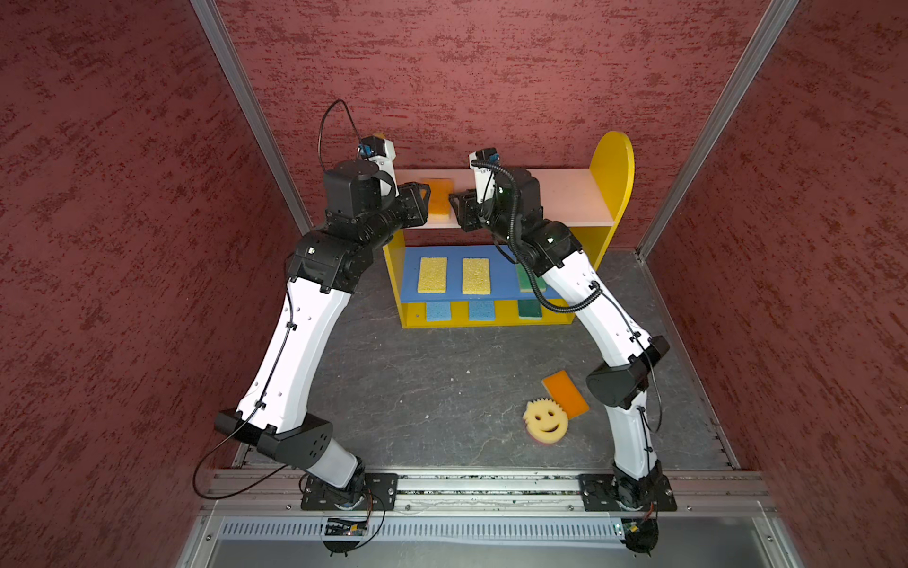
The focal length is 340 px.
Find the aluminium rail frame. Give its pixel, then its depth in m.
(722, 519), 0.767 m
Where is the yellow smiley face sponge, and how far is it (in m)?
(544, 420), 0.825 m
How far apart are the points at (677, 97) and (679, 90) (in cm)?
1.6
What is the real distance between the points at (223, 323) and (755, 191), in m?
1.274
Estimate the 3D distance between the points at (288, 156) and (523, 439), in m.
1.005
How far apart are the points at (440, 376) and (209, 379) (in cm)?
52.6
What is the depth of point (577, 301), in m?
0.549
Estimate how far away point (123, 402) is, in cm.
56.3
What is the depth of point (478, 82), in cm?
83.2
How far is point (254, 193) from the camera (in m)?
0.913
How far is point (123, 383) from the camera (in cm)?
56.3
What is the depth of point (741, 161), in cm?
84.4
